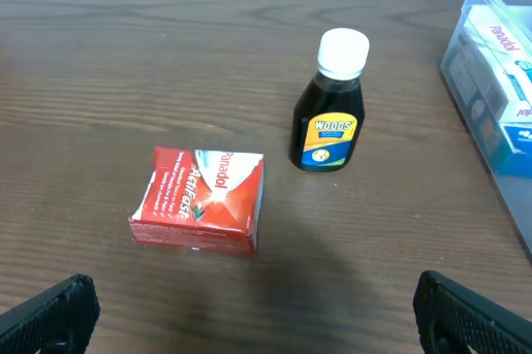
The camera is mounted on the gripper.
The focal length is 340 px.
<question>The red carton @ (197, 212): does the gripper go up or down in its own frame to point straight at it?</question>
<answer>down</answer>
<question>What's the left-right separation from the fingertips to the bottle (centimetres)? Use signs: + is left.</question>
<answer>-6</answer>
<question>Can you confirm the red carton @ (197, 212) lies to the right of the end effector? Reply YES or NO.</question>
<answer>NO.</answer>
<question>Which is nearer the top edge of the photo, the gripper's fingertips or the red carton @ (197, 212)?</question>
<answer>The red carton @ (197, 212).</answer>
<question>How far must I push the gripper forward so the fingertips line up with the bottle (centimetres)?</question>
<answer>16</answer>
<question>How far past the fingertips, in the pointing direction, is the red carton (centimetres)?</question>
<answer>11</answer>
